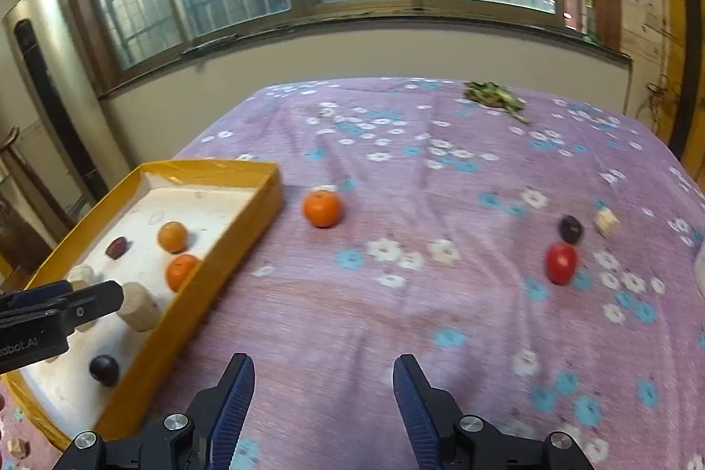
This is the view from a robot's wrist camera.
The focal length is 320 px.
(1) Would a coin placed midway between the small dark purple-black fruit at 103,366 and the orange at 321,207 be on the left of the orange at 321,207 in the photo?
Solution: Yes.
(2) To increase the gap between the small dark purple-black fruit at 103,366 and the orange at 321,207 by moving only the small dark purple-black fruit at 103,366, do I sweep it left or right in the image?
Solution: Left.
